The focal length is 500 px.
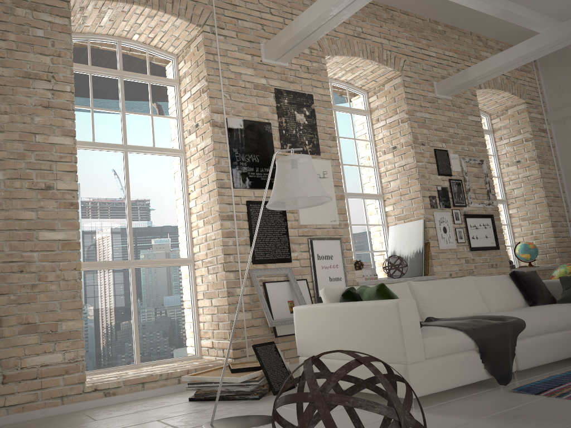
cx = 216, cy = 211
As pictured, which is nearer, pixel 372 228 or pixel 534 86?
pixel 372 228

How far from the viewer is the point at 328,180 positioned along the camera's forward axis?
5908 millimetres

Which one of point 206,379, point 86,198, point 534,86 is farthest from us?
point 534,86

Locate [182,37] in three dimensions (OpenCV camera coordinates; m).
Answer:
(-0.40, -1.98, 5.66)

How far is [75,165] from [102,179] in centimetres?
83

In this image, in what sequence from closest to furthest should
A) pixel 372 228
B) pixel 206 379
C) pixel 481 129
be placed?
pixel 206 379, pixel 372 228, pixel 481 129

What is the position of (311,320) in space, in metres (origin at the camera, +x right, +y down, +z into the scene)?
(0.73, 0.84, 3.82)

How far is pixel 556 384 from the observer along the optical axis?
11.2 feet

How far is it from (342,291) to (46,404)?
252 centimetres

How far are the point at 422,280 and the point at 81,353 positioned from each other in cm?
439

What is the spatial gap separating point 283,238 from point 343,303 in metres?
1.89

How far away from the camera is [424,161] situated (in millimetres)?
6944

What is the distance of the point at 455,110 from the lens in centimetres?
756

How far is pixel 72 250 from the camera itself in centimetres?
429

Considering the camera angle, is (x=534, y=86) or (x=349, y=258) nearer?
(x=349, y=258)

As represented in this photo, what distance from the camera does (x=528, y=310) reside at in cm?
455

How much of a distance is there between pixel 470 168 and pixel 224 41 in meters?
4.35

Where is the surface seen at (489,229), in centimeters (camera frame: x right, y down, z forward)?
(405, 27, 738)

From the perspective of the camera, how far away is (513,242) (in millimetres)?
8799

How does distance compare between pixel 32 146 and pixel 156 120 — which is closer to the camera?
pixel 32 146

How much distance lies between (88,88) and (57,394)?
10.3ft

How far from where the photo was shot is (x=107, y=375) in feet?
15.4

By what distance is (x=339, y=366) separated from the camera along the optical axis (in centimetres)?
356
